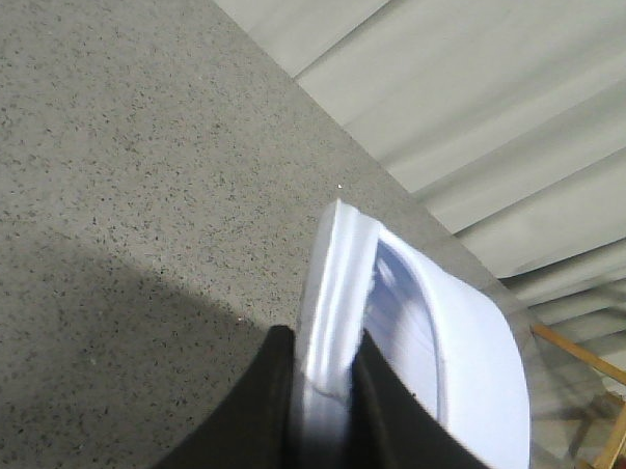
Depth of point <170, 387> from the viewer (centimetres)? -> 29.4 centimeters
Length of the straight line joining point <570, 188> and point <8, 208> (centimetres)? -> 74.5 centimeters
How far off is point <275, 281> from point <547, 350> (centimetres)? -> 77.4 centimeters
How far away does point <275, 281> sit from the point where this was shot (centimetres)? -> 40.7 centimeters
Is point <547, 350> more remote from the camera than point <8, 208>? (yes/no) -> Yes
